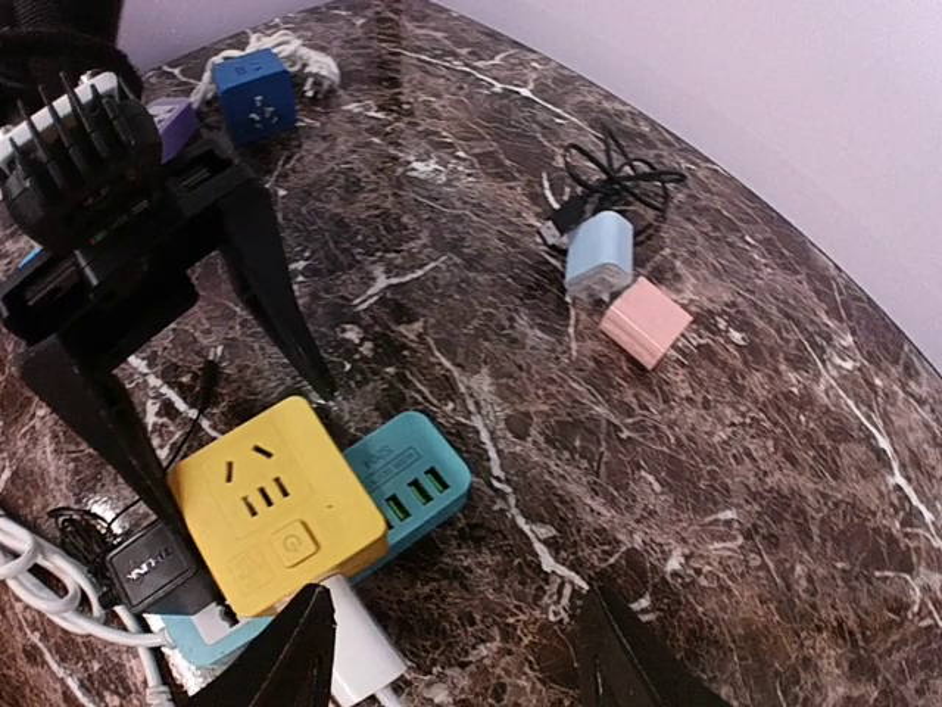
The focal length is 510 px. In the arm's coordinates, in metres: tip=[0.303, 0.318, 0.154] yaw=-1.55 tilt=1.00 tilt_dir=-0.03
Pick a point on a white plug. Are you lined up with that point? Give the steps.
White plug: pixel (368, 662)
Spot straight below the gripper: (435, 626)
Offset right in the image ≈ -0.024 m
Offset up in the image ≈ -0.014 m
Image right, in the arm's axes = (cos(yaw), sin(yaw)) = (cos(-1.55), sin(-1.55)) = (0.021, -1.000)
Image up, in the arm's axes = (-sin(yaw), cos(yaw)) = (1.000, 0.021)
Move = offset right * image right + offset up * image up = -0.024 * (0.021, -1.000) + (-0.014) * (1.000, 0.021) = (-0.015, 0.024) m
New position = tip + move = (0.303, 0.318) + (-0.015, 0.024) = (0.288, 0.342) m
Length of the move = sqrt((-0.015)^2 + 0.024^2) = 0.028 m
Lined up (within 0.02 m)? 0.028 >= 0.02, so no
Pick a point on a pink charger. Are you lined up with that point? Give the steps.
Pink charger: pixel (642, 320)
Spot straight below the gripper: (435, 626)
Offset right in the image ≈ 0.116 m
Offset up in the image ≈ 0.162 m
Image right, in the arm's axes = (cos(yaw), sin(yaw)) = (cos(-1.55), sin(-1.55)) = (0.021, -1.000)
Image up, in the arm's axes = (-sin(yaw), cos(yaw)) = (1.000, 0.021)
Move = offset right * image right + offset up * image up = 0.116 * (0.021, -1.000) + 0.162 * (1.000, 0.021) = (0.164, -0.113) m
New position = tip + move = (0.303, 0.318) + (0.164, -0.113) = (0.467, 0.205) m
Length of the move = sqrt(0.164^2 + (-0.113)^2) = 0.199 m
Lined up (within 0.02 m)? 0.199 >= 0.02, so no
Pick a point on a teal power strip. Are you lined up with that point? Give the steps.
Teal power strip: pixel (414, 475)
Spot straight below the gripper: (435, 626)
Offset right in the image ≈ -0.012 m
Offset up in the image ≈ 0.067 m
Image right, in the arm's axes = (cos(yaw), sin(yaw)) = (cos(-1.55), sin(-1.55)) = (0.021, -1.000)
Image up, in the arm's axes = (-sin(yaw), cos(yaw)) = (1.000, 0.021)
Move = offset right * image right + offset up * image up = -0.012 * (0.021, -1.000) + 0.067 * (1.000, 0.021) = (0.067, 0.013) m
New position = tip + move = (0.303, 0.318) + (0.067, 0.013) = (0.370, 0.331) m
Length of the move = sqrt(0.067^2 + 0.013^2) = 0.068 m
Lined up (within 0.02 m)? 0.068 >= 0.02, so no
